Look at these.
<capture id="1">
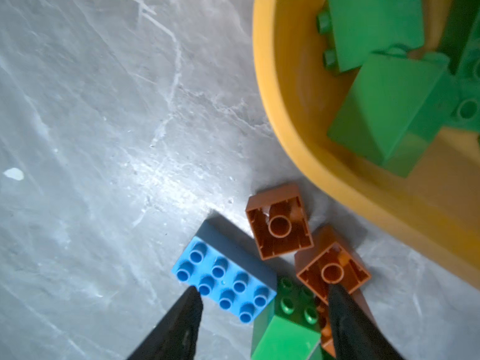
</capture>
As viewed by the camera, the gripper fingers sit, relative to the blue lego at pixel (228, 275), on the right.
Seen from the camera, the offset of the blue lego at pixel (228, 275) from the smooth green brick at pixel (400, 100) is 7 centimeters left, 9 centimeters down and 5 centimeters forward.
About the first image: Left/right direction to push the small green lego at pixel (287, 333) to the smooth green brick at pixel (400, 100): right.
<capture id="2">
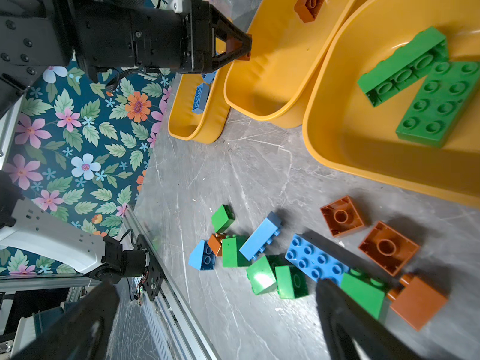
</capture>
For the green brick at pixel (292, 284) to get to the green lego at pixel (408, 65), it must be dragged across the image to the right.
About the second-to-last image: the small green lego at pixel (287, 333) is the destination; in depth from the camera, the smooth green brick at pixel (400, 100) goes farther
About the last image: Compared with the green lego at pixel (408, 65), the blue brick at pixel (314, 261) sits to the left in the photo.
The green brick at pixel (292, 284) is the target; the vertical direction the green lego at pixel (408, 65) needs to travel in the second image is down.
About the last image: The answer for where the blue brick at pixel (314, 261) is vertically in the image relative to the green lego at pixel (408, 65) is down.
